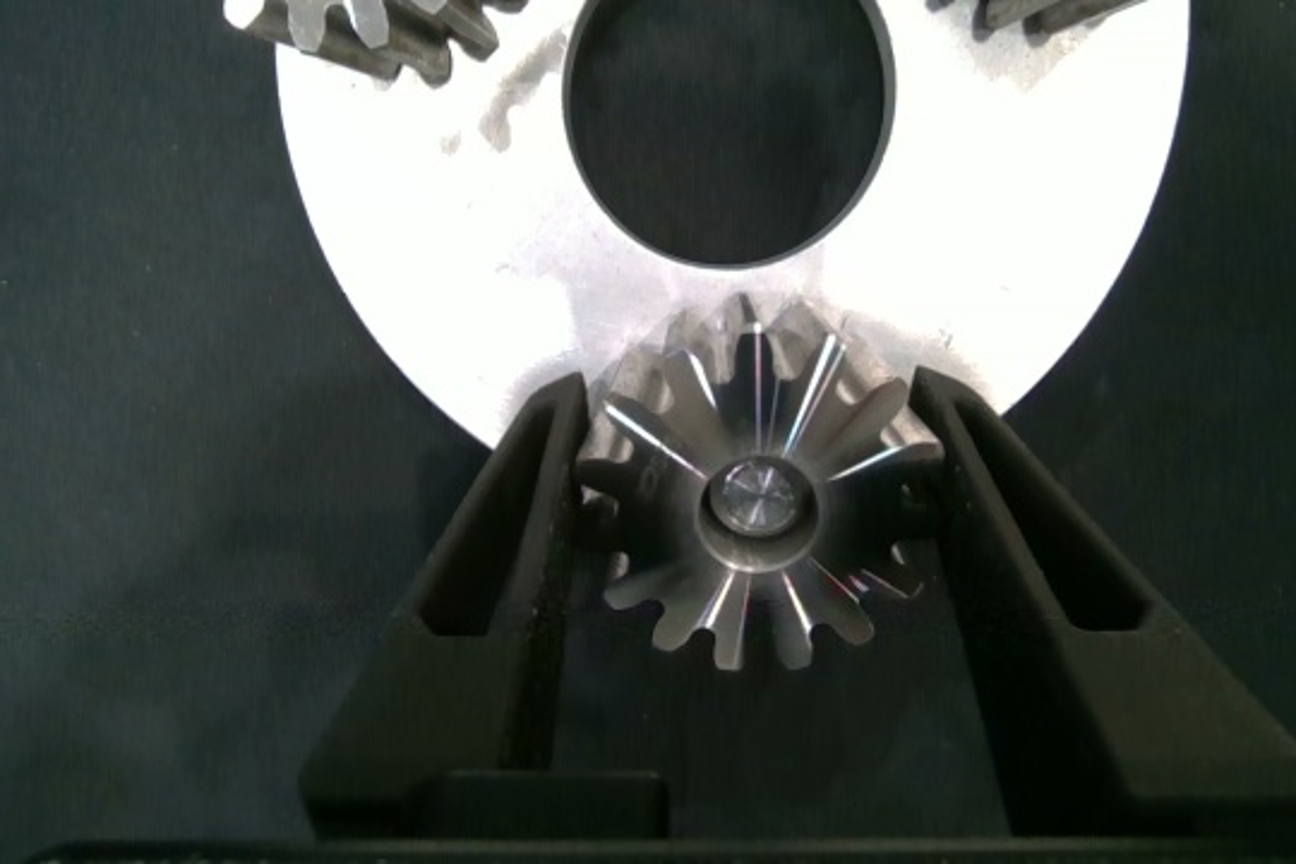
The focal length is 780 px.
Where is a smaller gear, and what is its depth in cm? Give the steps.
Location: (762, 447)
Edges: (596, 521), (938, 443)
Span in the image = sqrt((938 - 596)**2 + (521 - 443)**2) = 351 px
Actual span ~ 4.7 cm
Depth = focal length * actual span / span in the image = 780 * 4.7 / 351 = 10.4 cm
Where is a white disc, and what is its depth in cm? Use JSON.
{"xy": [505, 289], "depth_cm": 12.6}
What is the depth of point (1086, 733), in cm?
6.8
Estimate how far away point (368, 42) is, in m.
0.093
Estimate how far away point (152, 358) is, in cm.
14.0
